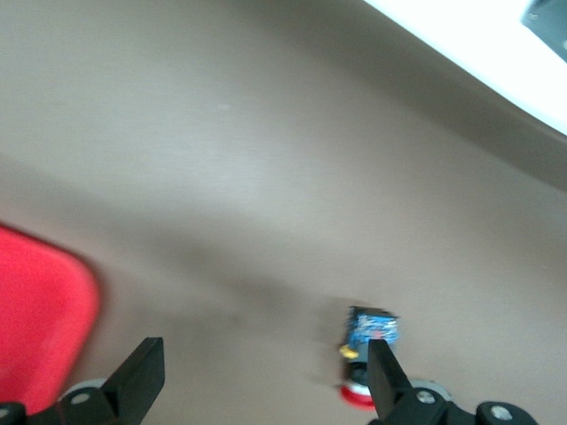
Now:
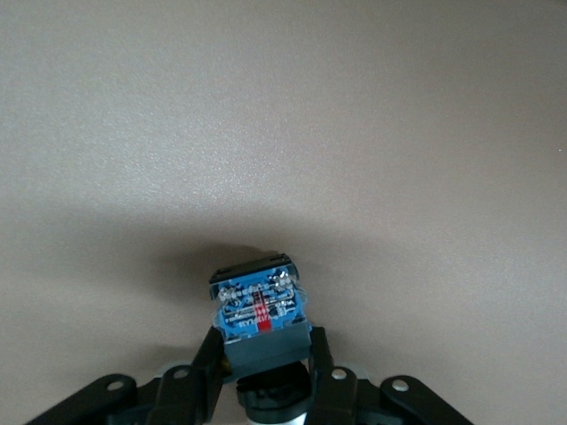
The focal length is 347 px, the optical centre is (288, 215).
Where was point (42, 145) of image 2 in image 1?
[298, 235]
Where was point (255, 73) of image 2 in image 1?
[398, 210]
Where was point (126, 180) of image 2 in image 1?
[330, 256]
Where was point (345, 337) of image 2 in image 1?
[416, 349]
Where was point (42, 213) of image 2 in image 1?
[292, 267]
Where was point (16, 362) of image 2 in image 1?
[268, 335]
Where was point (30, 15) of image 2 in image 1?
[305, 174]
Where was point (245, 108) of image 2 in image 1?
[390, 227]
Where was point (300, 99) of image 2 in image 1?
[416, 225]
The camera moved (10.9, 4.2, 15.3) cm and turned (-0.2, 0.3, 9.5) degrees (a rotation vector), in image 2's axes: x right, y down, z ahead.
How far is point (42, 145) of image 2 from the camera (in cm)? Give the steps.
In image 1: (298, 235)
Lens distortion: small
Corrected for the turn = (298, 235) rotated by (0.2, -0.3, -9.5) degrees = (299, 232)
Parallax in x = 299 - 42 = 257 px
Pixels from centre = 299 - 288 = 11 px
Depth = (focal length * move right - pixels from centre * move ahead) / parallax = (347 * 10.9 - 11 * 15.3) / 257 = (3782.3 - 168.3) / 257 = 3614 / 257 = 14.1 cm
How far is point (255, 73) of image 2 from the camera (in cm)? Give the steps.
In image 1: (398, 210)
Lens distortion: small
Corrected for the turn = (398, 210) rotated by (0.2, -0.3, -9.5) degrees = (394, 191)
Parallax in x = 394 - 255 = 139 px
Pixels from centre = 394 - 288 = 106 px
Depth = (focal length * move right - pixels from centre * move ahead) / parallax = (347 * 10.9 - 106 * 15.3) / 139 = (3782.3 - 1621.8) / 139 = 2160.5 / 139 = 15.5 cm
